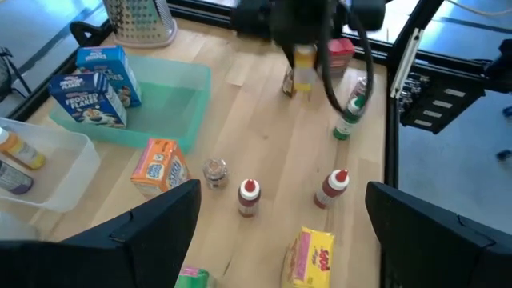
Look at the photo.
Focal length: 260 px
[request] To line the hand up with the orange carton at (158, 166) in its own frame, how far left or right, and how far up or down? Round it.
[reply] Left: 15 cm, down: 9 cm.
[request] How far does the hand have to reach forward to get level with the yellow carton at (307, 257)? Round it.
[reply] 14 cm.
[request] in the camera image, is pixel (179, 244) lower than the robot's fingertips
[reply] Yes.
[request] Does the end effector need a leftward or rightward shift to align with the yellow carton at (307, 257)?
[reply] Right.
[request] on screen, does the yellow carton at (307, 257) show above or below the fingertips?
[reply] Below.
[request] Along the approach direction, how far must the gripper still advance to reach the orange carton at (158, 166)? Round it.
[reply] 22 cm.
